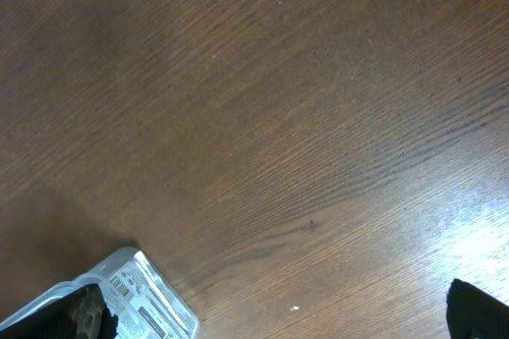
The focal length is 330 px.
How far is the printed label at (150,304) from the end effector fingertips? Round it. -> about 21 cm
